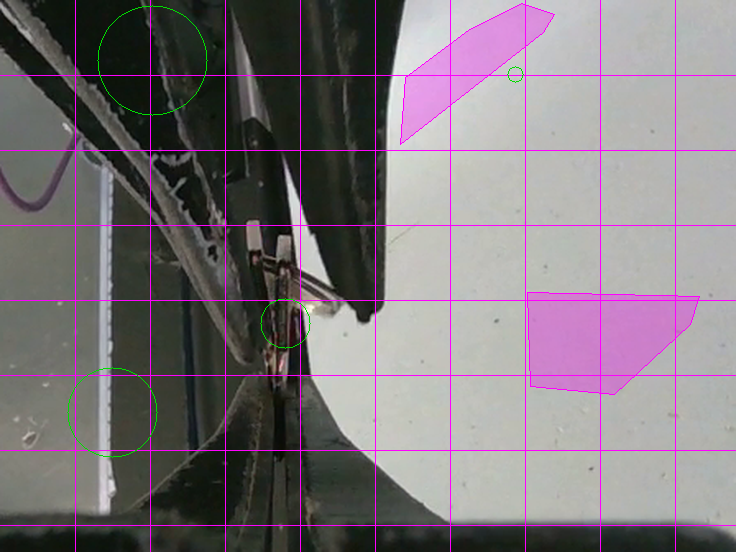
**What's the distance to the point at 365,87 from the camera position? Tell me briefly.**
Somewhere near 0.09 m.

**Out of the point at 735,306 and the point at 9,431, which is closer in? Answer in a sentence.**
The closer one is the point at 735,306.

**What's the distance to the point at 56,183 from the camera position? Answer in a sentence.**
It's about 0.50 m away.

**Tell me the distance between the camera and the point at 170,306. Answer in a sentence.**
Its depth is about 0.42 m.

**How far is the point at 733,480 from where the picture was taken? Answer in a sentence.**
I'd estimate 0.28 m.

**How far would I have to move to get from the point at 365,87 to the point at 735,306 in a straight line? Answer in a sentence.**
It comes to 0.26 m.

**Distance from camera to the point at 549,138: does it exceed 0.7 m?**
no

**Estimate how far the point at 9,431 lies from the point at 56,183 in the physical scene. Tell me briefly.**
About 0.18 m, straight-line.

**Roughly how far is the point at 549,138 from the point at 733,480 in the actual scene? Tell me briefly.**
Best guess: 0.18 m.

